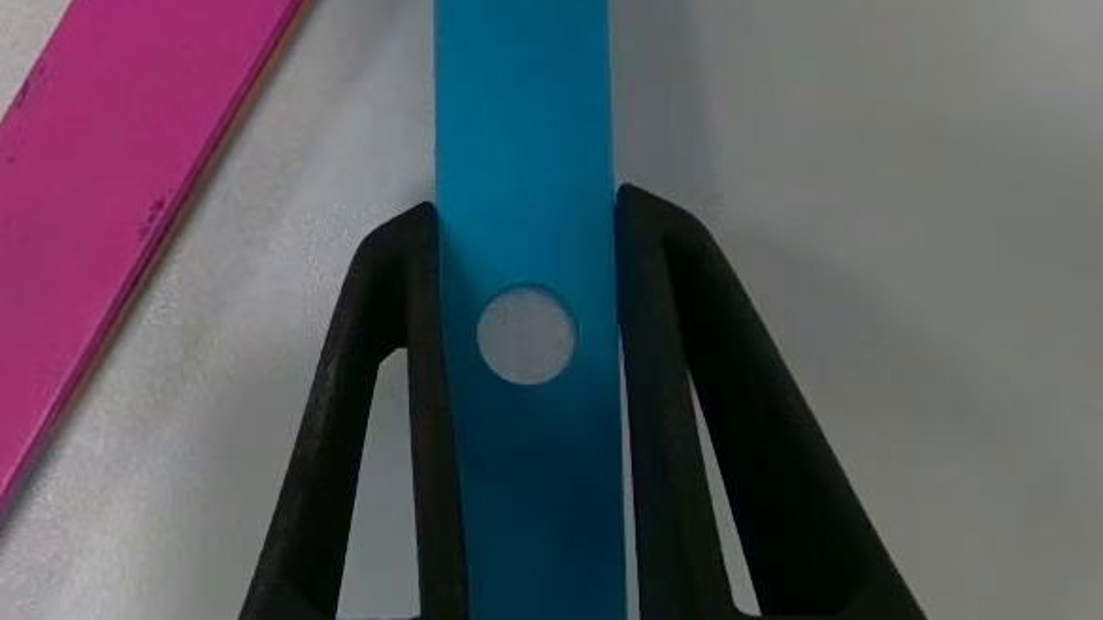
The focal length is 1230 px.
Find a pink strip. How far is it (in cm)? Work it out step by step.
Location: (183, 8)
Endpoints: (15, 100), (184, 199)
Span in the image = sqrt((184 - 15)**2 + (199 - 100)**2) = 196 px
Actual span ~ 2.0 cm
Depth = focal length * actual span / span in the image = 1230 * 2.0 / 196 = 12.6 cm
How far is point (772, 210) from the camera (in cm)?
14.3
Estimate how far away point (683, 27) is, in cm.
14.2
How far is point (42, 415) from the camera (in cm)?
12.7
